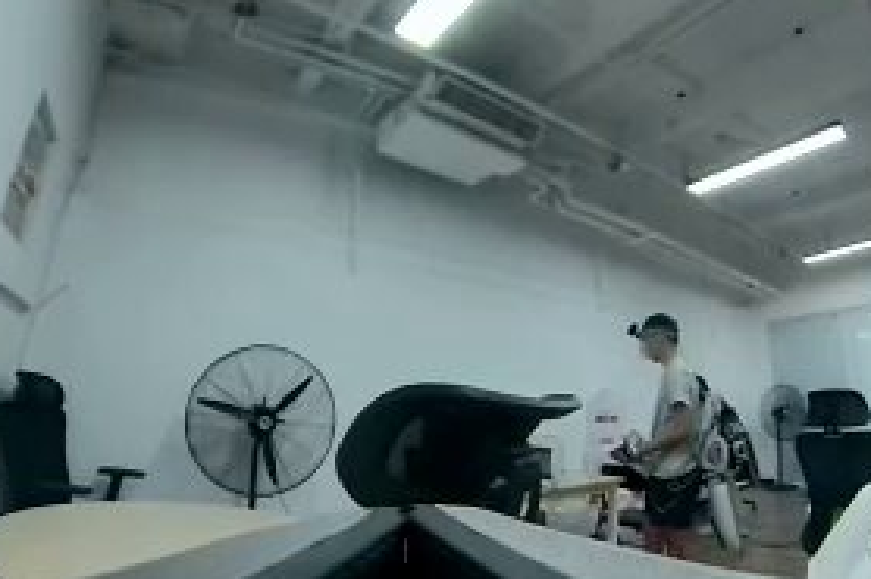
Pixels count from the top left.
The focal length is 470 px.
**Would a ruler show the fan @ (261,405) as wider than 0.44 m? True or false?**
True

